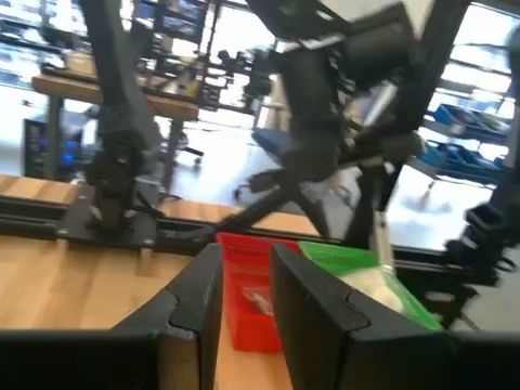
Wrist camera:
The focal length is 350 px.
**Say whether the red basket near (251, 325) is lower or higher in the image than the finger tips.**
lower

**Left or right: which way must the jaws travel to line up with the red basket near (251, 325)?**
right

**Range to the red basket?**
roughly 33.7 cm

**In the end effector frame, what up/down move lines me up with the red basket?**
17.5 cm down

